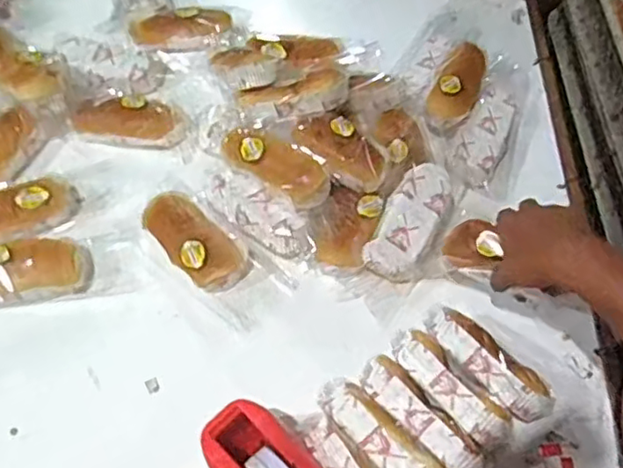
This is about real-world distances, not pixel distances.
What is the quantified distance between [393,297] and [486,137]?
25.4 centimetres

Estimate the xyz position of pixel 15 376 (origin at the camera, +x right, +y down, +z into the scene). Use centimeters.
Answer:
(-30.4, 14.9, 72.1)

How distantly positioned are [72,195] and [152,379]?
272 mm

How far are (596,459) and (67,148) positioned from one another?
0.741 metres

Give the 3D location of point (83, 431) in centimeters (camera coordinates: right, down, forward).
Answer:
(-22.5, 19.9, 68.6)

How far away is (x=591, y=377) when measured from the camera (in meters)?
0.657

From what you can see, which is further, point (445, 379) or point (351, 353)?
point (351, 353)

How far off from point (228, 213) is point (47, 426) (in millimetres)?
287

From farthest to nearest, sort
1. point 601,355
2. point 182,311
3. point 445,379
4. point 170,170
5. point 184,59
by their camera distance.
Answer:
point 184,59 > point 170,170 > point 182,311 > point 601,355 > point 445,379

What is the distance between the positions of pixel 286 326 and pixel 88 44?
52.6 centimetres

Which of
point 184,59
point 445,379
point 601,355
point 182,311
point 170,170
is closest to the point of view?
point 445,379

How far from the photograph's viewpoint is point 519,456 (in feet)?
2.041

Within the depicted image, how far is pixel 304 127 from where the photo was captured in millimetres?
771

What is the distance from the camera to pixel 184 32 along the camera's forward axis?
986 mm

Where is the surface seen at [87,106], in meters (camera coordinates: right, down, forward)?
(-0.286, -0.169, 0.877)

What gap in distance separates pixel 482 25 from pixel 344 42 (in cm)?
22.8

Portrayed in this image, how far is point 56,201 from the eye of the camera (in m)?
0.808

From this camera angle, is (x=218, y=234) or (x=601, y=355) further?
(x=218, y=234)

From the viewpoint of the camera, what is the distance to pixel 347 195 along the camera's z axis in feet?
2.377

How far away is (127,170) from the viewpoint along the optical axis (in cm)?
85.8

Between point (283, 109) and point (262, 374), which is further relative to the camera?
point (283, 109)

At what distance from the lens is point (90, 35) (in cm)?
96.8

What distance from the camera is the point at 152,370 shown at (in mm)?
710
